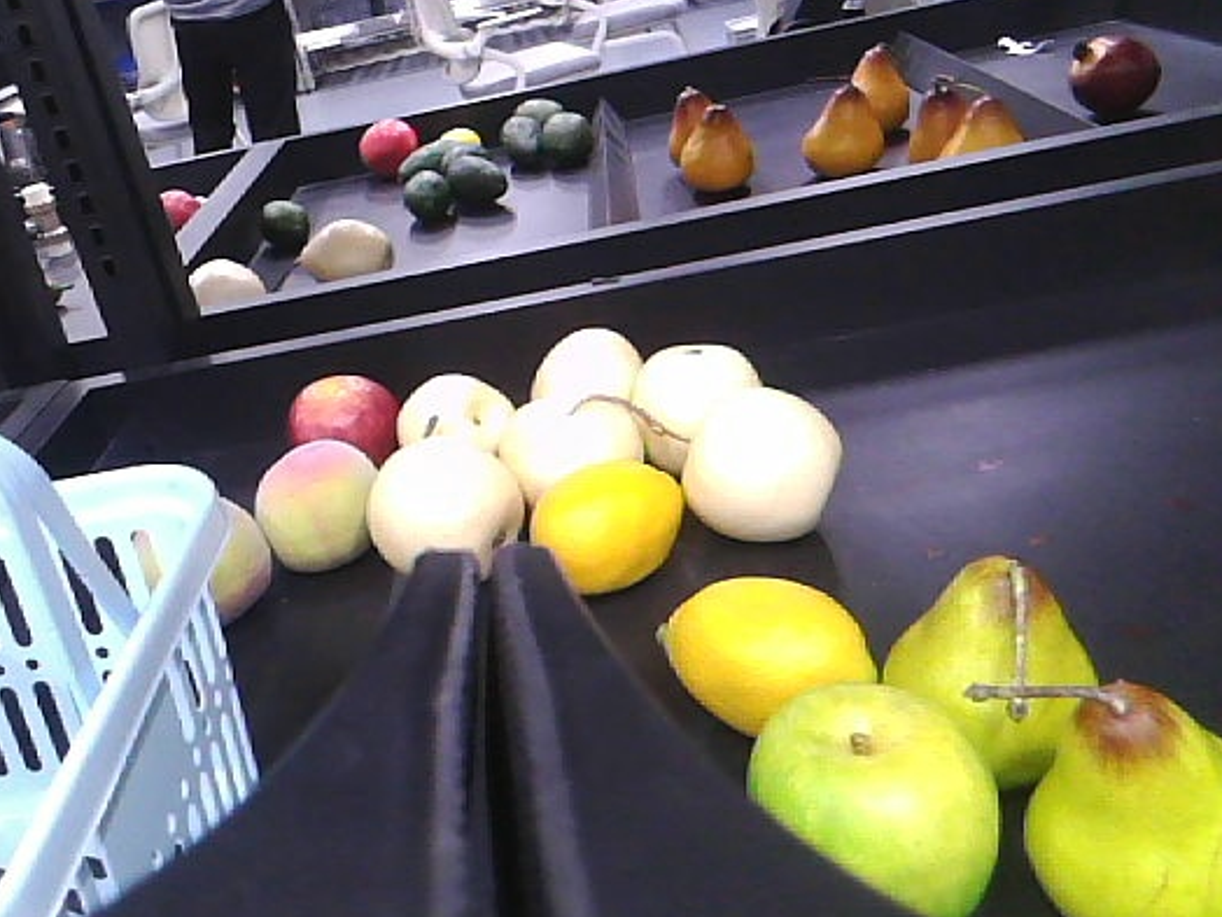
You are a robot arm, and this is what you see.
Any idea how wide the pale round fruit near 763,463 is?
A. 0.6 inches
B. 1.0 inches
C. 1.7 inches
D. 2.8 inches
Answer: D. 2.8 inches
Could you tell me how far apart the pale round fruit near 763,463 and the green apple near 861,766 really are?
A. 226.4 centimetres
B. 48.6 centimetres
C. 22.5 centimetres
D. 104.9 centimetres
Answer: C. 22.5 centimetres
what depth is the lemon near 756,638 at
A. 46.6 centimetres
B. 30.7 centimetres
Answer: A. 46.6 centimetres
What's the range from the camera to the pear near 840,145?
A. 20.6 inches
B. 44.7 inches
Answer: B. 44.7 inches
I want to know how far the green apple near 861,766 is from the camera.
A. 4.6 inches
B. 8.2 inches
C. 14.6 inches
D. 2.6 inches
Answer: C. 14.6 inches
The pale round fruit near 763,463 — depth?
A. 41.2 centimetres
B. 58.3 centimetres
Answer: B. 58.3 centimetres
